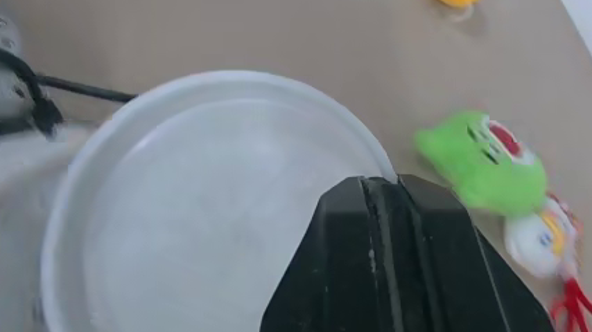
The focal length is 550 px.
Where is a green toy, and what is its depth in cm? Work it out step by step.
Location: (495, 176)
Edges: (444, 123), (533, 212)
Apparent span = sqrt((533 - 444)^2 + (212 - 123)^2) = 126 px
Actual span: about 9.6 cm
Depth = focal length * actual span / apparent span = 550 * 9.6 / 126 = 41.9 cm
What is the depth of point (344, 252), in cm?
6.8
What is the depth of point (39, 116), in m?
0.254
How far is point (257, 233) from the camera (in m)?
0.111
